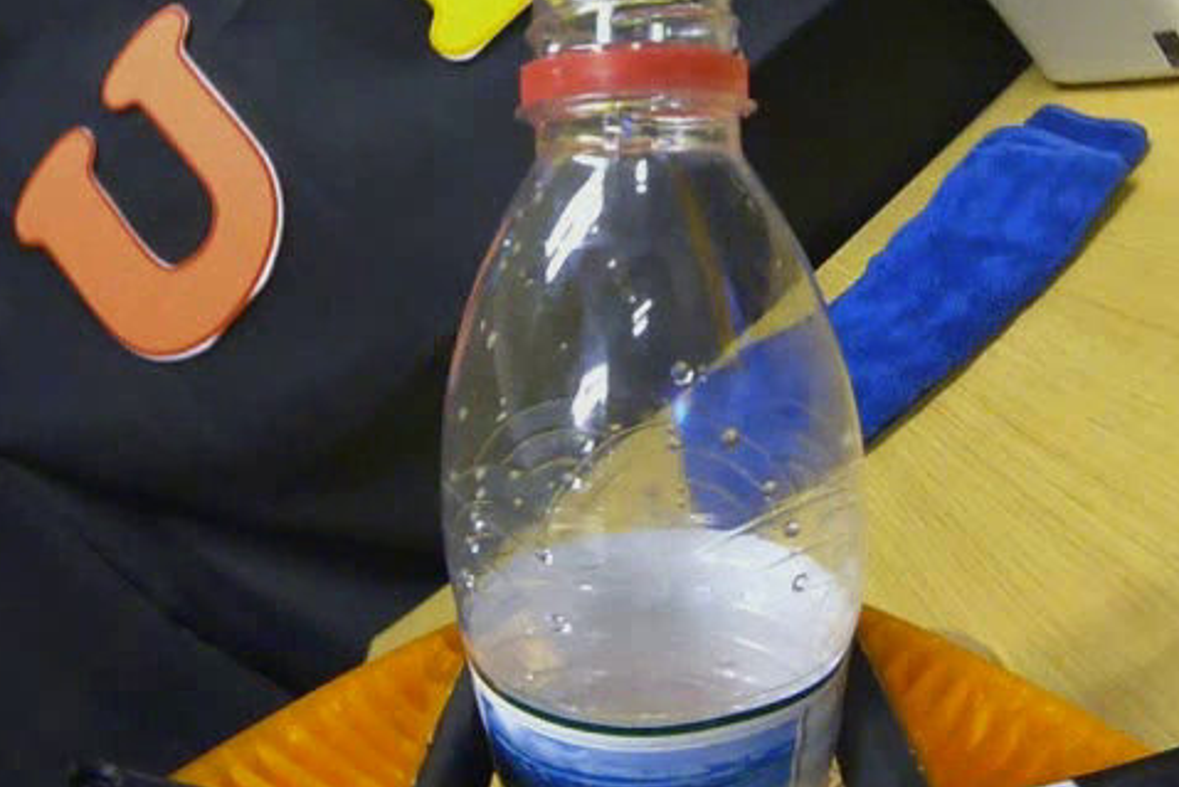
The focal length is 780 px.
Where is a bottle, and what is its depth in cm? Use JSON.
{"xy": [654, 482], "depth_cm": 8.8}
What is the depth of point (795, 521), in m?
0.092
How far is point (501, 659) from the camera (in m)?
0.090
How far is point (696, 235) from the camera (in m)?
0.093
